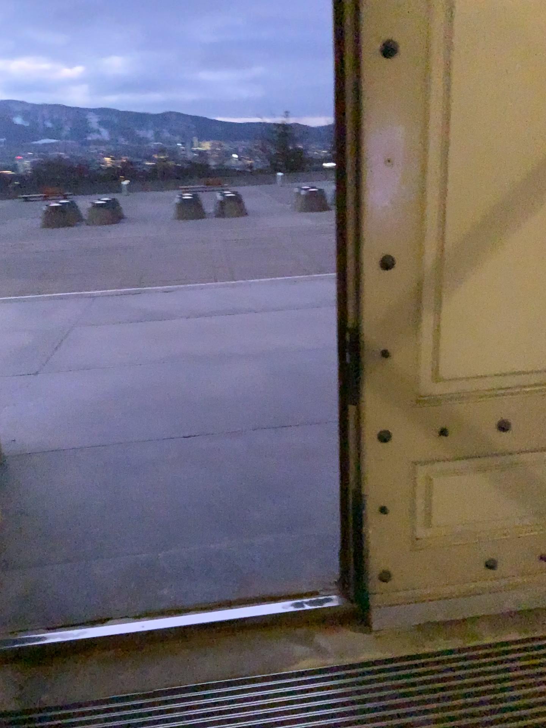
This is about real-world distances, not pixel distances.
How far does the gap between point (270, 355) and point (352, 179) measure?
307 cm

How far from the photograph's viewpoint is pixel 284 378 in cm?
418

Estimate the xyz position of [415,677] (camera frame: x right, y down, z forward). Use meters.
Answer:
(0.43, 0.97, 1.83)

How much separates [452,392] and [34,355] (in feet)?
13.1

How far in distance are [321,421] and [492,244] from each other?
6.50ft

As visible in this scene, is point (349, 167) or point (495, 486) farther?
point (495, 486)

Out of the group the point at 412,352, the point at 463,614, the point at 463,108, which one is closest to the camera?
the point at 463,108

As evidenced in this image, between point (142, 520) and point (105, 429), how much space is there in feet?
3.52

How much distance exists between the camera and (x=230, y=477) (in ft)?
9.68

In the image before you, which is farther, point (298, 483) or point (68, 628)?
point (298, 483)

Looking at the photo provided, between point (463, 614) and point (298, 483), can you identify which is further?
point (298, 483)

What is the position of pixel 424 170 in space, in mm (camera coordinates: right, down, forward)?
(402, -490, 1595)

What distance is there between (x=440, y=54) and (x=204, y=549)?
74.6 inches

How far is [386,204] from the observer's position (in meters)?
1.59

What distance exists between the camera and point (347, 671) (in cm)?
186

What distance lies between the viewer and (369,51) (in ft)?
4.83

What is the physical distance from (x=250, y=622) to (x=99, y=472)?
4.45 feet

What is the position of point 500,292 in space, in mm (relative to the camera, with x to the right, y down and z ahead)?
(652, -180, 1718)

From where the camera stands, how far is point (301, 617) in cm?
205

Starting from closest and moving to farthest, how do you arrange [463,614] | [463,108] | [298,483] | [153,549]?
1. [463,108]
2. [463,614]
3. [153,549]
4. [298,483]

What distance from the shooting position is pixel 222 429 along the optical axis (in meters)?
3.49

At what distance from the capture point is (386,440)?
1818 millimetres

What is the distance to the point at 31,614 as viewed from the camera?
2086 mm
